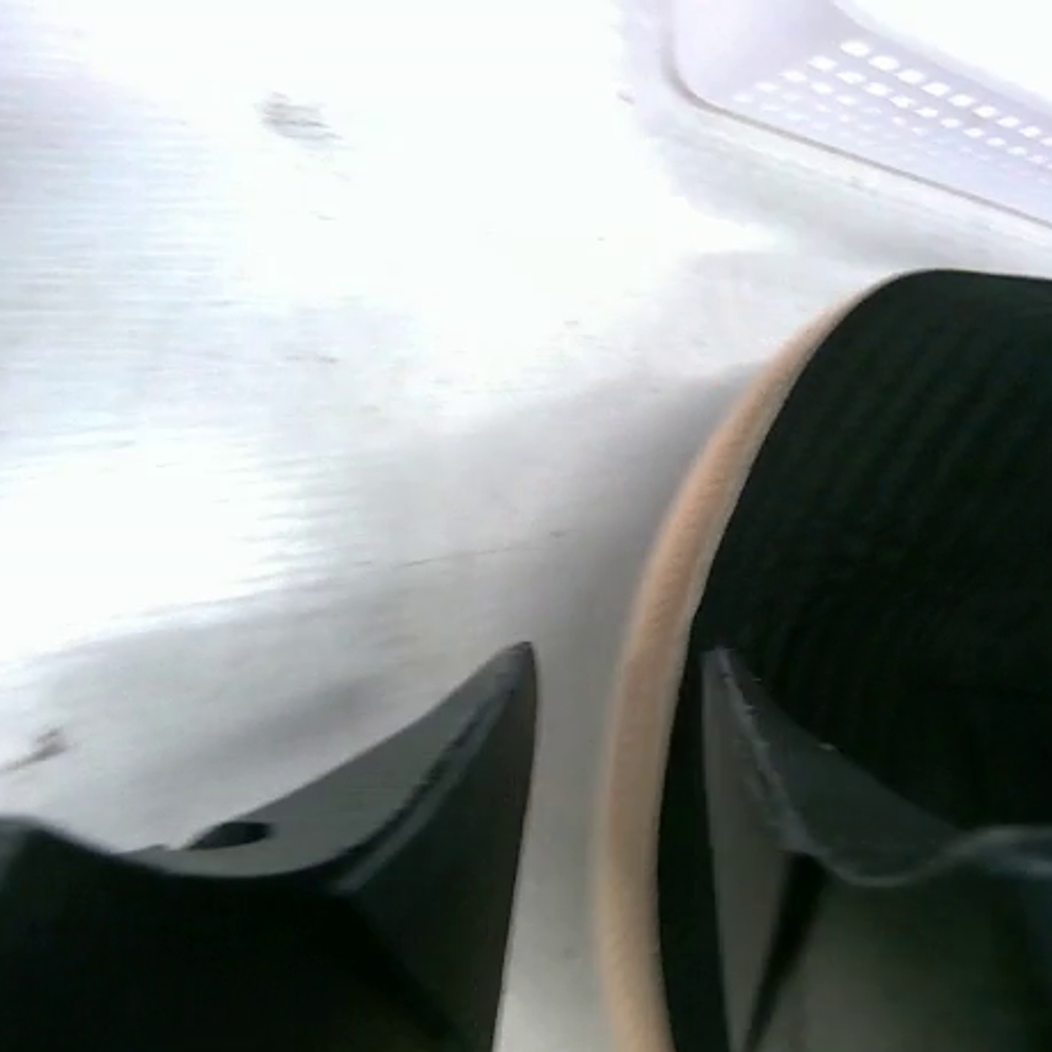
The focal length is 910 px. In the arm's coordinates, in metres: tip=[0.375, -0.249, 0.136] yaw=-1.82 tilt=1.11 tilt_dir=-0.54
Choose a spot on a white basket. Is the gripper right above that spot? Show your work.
White basket: pixel (993, 124)
Going straight down, the gripper lands at: (426, 672)
Error right in the picture ≈ 0.147 m
Error up in the picture ≈ 0.172 m
Picture right, in the arm's axes = (cos(yaw), sin(yaw)) = (cos(-1.82), sin(-1.82)) = (-0.247, -0.969)
Picture up, in the arm's axes = (-sin(yaw), cos(yaw)) = (0.969, -0.247)
Move = error right · picture right + error up · picture up = 0.147 · (-0.247, -0.969) + 0.172 · (0.969, -0.247) = (0.130, -0.185) m
Goal = tip + move = (0.375, -0.249) + (0.130, -0.185) = (0.505, -0.434) m
Length of the move = √(0.130² + (-0.185)²) = 0.226 m
Lined up (within 0.02 m)? 0.226 ≥ 0.02, so no
